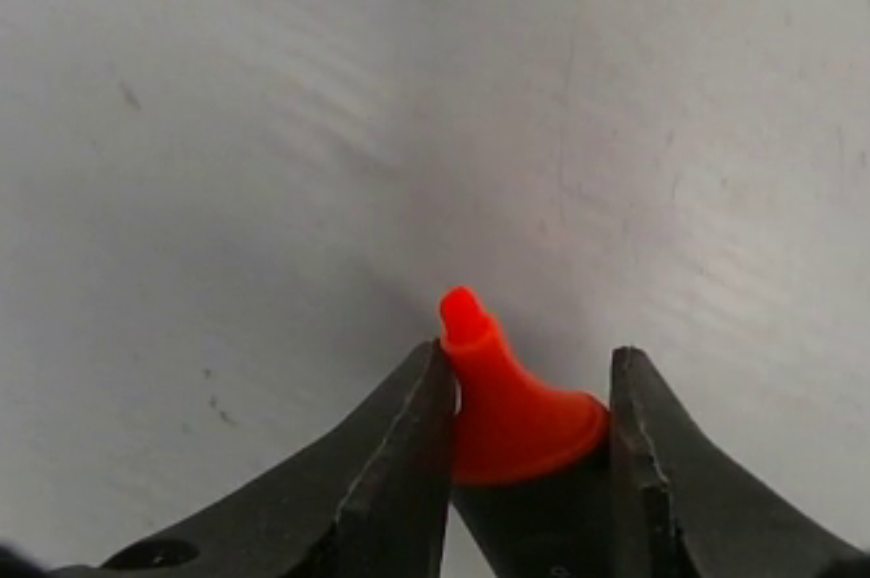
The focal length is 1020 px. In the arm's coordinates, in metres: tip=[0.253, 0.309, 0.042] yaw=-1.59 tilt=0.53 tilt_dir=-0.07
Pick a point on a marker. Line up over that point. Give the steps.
Marker: pixel (532, 454)
Where the gripper would land: (533, 370)
Error right in the picture ≈ 0.000 m
Error up in the picture ≈ -0.011 m
Picture right, in the arm's axes = (cos(yaw), sin(yaw)) = (cos(-1.59), sin(-1.59)) = (-0.019, -1.000)
Picture up, in the arm's axes = (-sin(yaw), cos(yaw)) = (1.000, -0.019)
Move = error right × picture right + error up × picture up = 0.000 × (-0.019, -1.000) + (-0.011) × (1.000, -0.019) = (-0.011, 0.000) m
New position = tip + move = (0.253, 0.309) + (-0.011, 0.000) = (0.242, 0.309) m
Length of the move = √((-0.011)² + 0.000²) = 0.011 m
Already lined up (within 0.02 m)? 0.011 < 0.02, so yes
